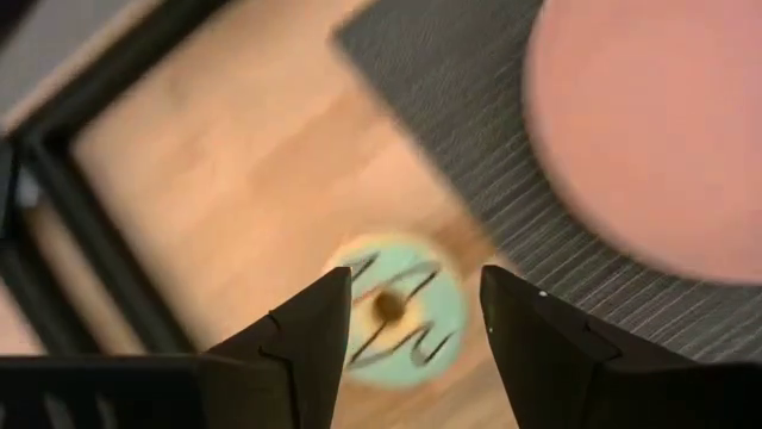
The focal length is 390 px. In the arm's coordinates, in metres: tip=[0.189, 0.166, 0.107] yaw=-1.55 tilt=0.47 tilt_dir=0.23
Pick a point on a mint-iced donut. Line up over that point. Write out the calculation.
Mint-iced donut: pixel (393, 312)
Going straight down, the gripper lands at: (424, 274)
Gap right in the picture ≈ -0.017 m
Gap up in the picture ≈ -0.021 m
Picture right, in the arm's axes = (cos(yaw), sin(yaw)) = (cos(-1.55), sin(-1.55)) = (0.021, -1.000)
Picture up, in the arm's axes = (-sin(yaw), cos(yaw)) = (1.000, 0.021)
Move = gap right × picture right + gap up × picture up = -0.017 × (0.021, -1.000) + (-0.021) × (1.000, 0.021) = (-0.021, 0.017) m
Goal = tip + move = (0.189, 0.166) + (-0.021, 0.017) = (0.168, 0.183) m
Length of the move = √((-0.021)² + 0.017²) = 0.027 m
Lined up already (within 0.02 m)? 0.027 ≥ 0.02, so no
